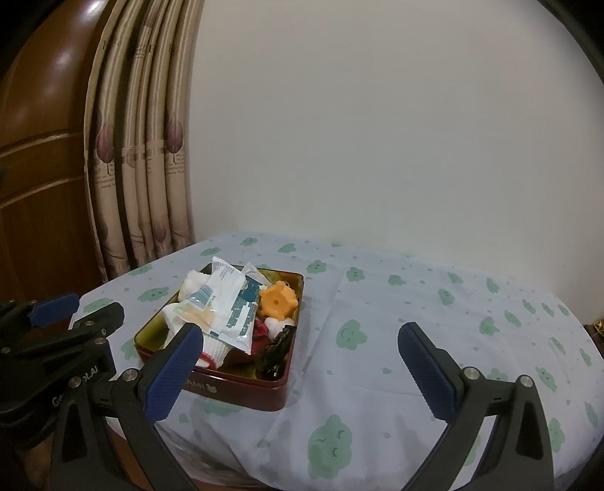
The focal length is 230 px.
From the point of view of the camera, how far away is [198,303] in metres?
0.233

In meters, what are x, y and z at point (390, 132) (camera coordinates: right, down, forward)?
(0.235, -0.324, 0.517)

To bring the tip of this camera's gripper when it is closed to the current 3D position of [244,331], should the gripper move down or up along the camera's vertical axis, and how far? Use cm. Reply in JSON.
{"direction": "down", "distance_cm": 4.6}

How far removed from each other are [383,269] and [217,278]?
1.341 feet

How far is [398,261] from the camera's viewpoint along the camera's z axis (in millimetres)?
588

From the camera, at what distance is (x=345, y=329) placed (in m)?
0.338

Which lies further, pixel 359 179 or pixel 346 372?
pixel 359 179

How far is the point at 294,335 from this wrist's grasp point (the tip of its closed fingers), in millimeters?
115

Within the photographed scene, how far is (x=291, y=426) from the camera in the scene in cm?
18.2

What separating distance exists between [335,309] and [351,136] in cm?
45.4

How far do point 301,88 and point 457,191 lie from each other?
52.6 cm

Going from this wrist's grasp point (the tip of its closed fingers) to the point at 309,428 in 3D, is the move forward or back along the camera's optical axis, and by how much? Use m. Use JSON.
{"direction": "forward", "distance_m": 0.052}

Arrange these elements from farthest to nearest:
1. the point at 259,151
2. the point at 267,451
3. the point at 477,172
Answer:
the point at 259,151 → the point at 477,172 → the point at 267,451

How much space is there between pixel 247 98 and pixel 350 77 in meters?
0.338

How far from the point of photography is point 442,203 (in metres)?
0.530

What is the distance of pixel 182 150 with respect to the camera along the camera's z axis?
2.485 feet

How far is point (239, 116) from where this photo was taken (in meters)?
0.653

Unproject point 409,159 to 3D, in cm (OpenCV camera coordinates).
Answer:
(28.5, -25.3, 52.4)

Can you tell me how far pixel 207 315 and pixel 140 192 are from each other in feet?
2.329

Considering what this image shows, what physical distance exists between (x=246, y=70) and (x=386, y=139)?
51.8cm

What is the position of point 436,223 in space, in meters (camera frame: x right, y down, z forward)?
(0.371, -0.090, 0.554)

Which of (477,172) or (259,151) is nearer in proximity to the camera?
(477,172)

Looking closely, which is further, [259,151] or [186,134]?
[186,134]

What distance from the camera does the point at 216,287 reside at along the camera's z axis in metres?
0.265

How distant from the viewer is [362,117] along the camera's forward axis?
1.738ft

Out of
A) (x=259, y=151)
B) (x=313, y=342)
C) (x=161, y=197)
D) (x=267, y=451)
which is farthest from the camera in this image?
(x=161, y=197)

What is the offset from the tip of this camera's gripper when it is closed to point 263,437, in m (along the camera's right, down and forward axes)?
(-0.036, 0.133, 0.038)
